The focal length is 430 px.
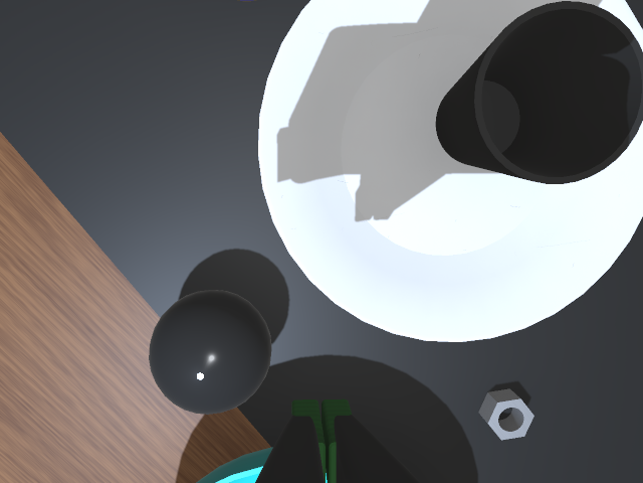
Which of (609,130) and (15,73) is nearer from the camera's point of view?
(609,130)

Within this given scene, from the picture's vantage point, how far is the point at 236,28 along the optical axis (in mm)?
247

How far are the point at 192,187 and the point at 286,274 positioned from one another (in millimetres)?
78

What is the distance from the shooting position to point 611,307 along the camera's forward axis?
290 millimetres

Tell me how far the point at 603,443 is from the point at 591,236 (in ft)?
0.482

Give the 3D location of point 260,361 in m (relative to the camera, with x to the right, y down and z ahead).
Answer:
(-0.032, 0.062, 0.221)

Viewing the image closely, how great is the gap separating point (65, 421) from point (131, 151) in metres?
0.179

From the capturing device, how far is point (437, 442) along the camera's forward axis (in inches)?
11.51

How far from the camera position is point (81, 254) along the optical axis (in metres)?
0.256

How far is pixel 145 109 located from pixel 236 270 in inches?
4.33

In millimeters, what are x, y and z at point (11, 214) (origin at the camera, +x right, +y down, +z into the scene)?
(-189, -16, 250)

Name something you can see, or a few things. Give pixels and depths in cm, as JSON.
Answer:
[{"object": "cup", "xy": [549, 97], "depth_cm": 23.6}, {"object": "plate", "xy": [414, 200], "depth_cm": 26.5}, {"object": "ball", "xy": [210, 351], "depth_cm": 20.5}, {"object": "nut", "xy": [512, 422], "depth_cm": 28.8}]

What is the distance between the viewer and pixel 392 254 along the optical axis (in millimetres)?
266

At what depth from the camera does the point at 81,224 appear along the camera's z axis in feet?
0.832

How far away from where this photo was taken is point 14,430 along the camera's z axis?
10.52 inches

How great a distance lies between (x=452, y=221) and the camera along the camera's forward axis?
269mm

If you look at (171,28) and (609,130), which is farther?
(171,28)
